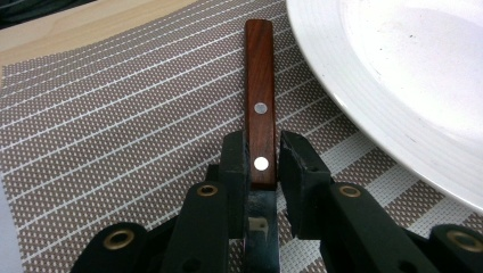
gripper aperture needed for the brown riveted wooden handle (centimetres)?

1.1 cm.

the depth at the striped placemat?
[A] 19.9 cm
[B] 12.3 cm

B

